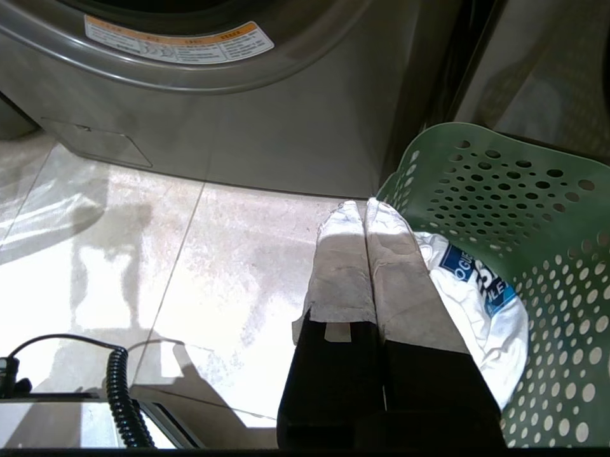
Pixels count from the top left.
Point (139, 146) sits 69 centimetres from the camera.
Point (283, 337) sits 67 centimetres from the camera.
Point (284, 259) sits 71 centimetres from the camera.
